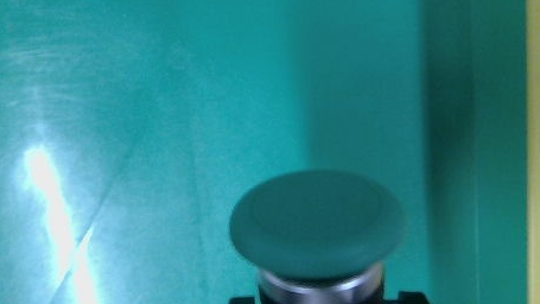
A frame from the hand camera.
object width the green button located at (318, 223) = 41 millimeters.
